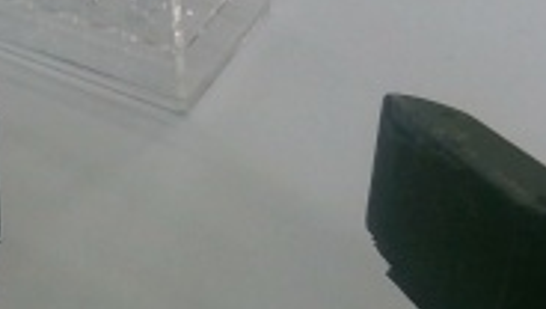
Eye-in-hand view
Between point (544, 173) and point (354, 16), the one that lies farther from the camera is point (354, 16).
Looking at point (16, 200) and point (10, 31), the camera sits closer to point (16, 200).
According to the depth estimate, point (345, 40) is 297 mm from the camera.
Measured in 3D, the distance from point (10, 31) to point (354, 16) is 159 mm.
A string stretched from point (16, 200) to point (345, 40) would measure 159 mm.
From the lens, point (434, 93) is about 277 mm away.
